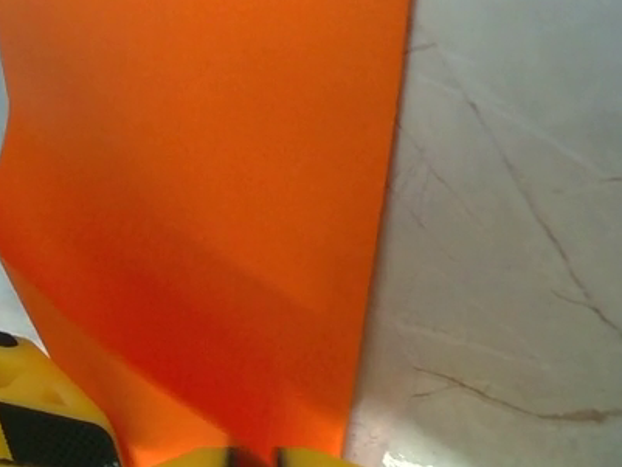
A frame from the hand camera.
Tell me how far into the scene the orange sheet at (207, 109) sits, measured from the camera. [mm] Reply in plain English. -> The range from the camera to the orange sheet at (207, 109) is 98 mm.
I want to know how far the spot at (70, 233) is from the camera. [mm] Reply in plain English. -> From the viewpoint of this photo, the spot at (70, 233) is 136 mm away.
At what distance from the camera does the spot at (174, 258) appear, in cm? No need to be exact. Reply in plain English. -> The depth of the spot at (174, 258) is 12 cm.
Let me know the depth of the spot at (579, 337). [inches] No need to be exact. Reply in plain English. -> From the lens, the spot at (579, 337) is about 3 in away.
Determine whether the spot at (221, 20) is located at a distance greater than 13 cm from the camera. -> No
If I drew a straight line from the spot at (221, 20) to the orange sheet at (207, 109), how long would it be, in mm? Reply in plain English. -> Straight-line distance, the spot at (221, 20) to the orange sheet at (207, 109): 14 mm.
